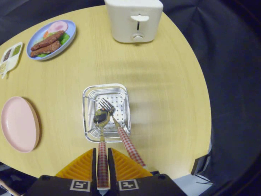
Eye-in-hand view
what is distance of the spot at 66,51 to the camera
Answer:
292 mm
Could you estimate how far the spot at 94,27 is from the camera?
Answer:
310 mm
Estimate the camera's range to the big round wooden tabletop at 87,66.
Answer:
289 mm
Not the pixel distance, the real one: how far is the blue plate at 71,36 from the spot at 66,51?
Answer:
58 mm
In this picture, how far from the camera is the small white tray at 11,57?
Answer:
249 mm
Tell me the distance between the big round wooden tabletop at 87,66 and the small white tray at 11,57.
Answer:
378 mm
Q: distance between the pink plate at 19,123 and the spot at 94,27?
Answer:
467 mm
